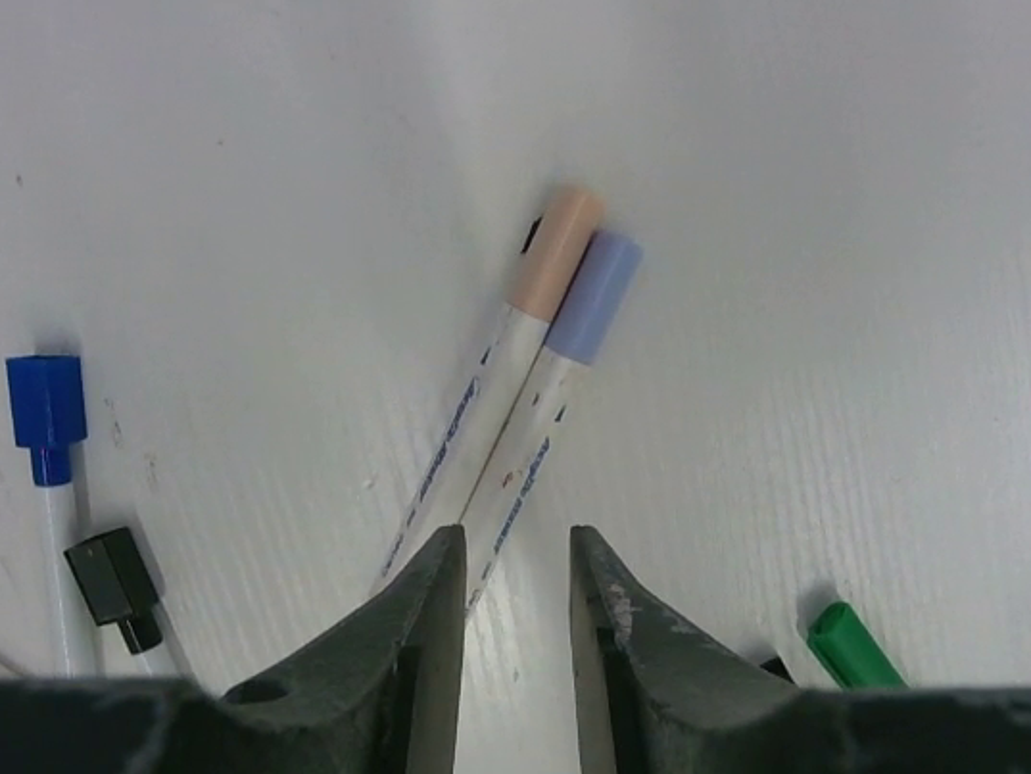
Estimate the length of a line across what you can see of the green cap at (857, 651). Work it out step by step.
Real size ≈ 1.3 cm
Endpoints: (830, 671), (873, 641)
Apparent size = √((873 − 830)² + (671 − 641)²) = 52 px
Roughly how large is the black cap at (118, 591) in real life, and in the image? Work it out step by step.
Real size ≈ 3.4 cm
Endpoints: (94, 536), (145, 650)
Apparent size = √((145 − 94)² + (650 − 536)²) = 125 px
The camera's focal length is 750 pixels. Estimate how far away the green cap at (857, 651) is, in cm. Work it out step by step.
Distance from the camera = focal length × real size / apparent size = 750 × 1.3 / 52 = 18.8 cm
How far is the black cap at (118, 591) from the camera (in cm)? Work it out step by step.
Distance from the camera = focal length × real size / apparent size = 750 × 3.4 / 125 = 20.4 cm
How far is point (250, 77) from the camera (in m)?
0.178
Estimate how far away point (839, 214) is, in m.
0.174
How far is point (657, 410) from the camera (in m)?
0.186
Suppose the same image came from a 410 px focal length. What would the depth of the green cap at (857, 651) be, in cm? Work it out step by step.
Distance from the camera = focal length × real size / apparent size = 410 × 1.3 / 52 = 10.2 cm
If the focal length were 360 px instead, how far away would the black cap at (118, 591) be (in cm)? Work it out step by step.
Distance from the camera = focal length × real size / apparent size = 360 × 3.4 / 125 = 9.8 cm
